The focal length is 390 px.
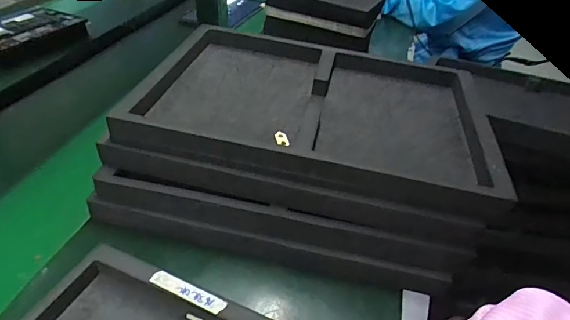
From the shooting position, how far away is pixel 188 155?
1.413 feet

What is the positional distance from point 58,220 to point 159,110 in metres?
0.203

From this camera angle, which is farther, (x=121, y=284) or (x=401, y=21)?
(x=401, y=21)

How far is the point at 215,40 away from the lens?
0.615m

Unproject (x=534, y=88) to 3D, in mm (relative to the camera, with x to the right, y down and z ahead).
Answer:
(430, -122, 665)

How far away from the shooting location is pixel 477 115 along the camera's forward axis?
46.2 cm

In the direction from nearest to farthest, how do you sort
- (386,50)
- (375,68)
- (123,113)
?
(123,113)
(375,68)
(386,50)

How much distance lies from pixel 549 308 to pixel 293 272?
241 mm

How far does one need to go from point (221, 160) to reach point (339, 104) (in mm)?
186

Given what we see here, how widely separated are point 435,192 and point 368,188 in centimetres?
6.6

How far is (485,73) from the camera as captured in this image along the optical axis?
0.861m

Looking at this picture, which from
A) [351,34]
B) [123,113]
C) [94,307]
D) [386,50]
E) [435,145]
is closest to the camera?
[94,307]

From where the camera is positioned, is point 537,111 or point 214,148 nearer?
point 214,148

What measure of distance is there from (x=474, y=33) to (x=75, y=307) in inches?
40.95

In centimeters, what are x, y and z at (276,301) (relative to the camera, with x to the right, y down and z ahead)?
(-0.9, 16.0, 43.5)

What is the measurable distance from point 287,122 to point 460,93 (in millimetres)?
241

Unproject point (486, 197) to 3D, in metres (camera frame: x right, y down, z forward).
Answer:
(0.201, 0.037, 0.385)

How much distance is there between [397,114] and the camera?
0.514 meters

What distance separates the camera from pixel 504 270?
0.782 meters

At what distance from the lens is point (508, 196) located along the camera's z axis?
1.275ft

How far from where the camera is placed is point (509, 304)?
0.295 m

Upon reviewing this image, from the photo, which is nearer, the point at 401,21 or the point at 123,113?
the point at 123,113

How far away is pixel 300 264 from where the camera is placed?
1.443ft
